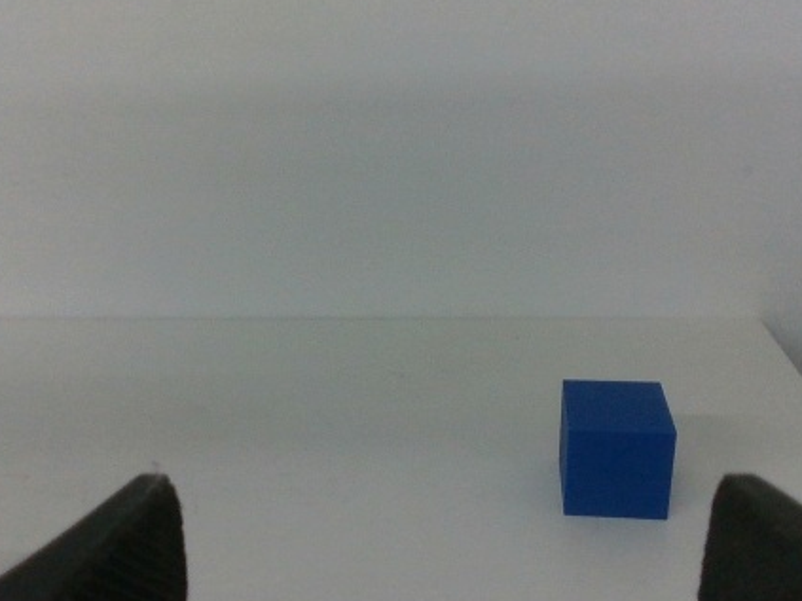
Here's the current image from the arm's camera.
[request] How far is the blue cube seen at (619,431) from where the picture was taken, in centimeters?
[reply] Depth: 40.8 cm.
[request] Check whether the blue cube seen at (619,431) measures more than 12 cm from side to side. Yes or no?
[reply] no
